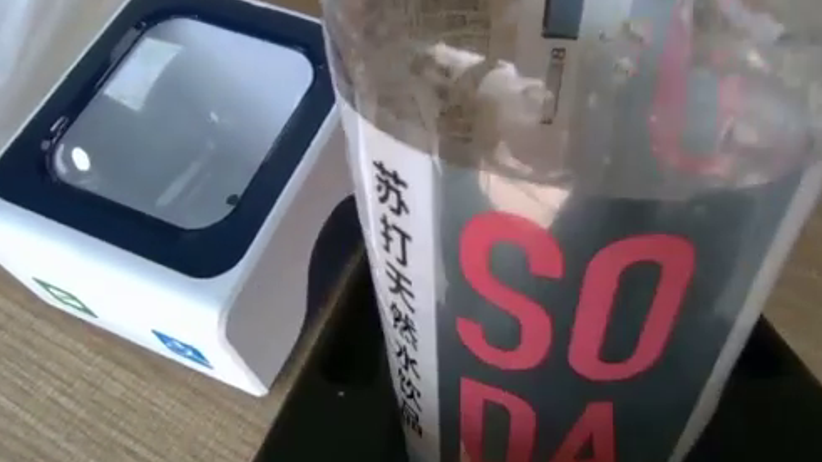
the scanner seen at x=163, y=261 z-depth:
0.14 metres
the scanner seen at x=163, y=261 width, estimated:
0.09 metres
